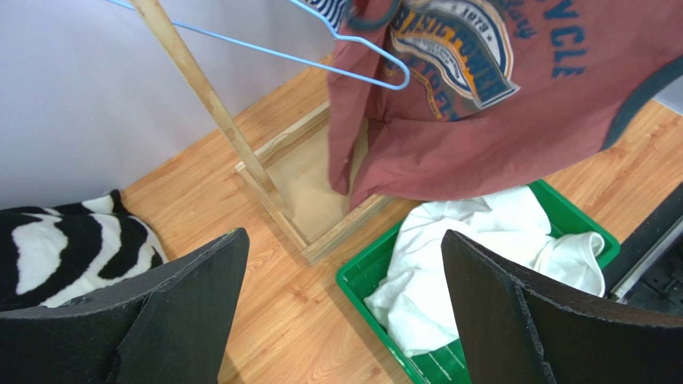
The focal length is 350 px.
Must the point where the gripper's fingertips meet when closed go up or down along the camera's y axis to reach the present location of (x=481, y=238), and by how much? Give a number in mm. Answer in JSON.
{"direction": "down", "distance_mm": 45}

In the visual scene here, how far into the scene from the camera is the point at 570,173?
64.3cm

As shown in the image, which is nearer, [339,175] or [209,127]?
[339,175]

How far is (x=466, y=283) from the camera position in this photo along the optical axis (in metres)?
0.119

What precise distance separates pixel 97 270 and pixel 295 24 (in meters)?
0.575

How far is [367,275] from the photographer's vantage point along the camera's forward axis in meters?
0.572

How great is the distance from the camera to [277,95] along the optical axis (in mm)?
799

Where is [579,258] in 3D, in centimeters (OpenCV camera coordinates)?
(34.1, 9.3, 50.2)

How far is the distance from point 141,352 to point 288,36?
758mm

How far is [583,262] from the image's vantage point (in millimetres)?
497

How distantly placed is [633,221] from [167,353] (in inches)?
29.23

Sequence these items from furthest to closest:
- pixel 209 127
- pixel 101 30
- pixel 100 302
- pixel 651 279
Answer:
pixel 209 127, pixel 651 279, pixel 101 30, pixel 100 302

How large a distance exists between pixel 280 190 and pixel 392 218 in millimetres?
226

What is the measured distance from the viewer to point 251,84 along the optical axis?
0.753 m

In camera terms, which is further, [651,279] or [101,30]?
[651,279]

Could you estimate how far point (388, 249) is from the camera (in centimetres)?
56.9

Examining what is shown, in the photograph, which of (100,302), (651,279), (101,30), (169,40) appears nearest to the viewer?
(100,302)

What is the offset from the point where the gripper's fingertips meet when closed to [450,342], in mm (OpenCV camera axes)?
(154, 198, 358)

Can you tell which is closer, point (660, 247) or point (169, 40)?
point (169, 40)

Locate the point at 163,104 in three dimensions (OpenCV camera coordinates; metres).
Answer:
(-0.346, -0.172, 0.650)

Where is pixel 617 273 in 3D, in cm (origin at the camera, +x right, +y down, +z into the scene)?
(44.7, 12.9, 56.4)

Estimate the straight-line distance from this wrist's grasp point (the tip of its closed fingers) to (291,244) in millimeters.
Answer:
501

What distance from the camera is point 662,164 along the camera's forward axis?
63.3 centimetres

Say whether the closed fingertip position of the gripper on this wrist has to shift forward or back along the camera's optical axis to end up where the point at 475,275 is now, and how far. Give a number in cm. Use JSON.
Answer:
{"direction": "back", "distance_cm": 3.9}

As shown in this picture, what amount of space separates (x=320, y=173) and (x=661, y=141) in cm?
65.3

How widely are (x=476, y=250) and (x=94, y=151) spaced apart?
72.1 centimetres

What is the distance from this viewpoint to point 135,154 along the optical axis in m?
0.684
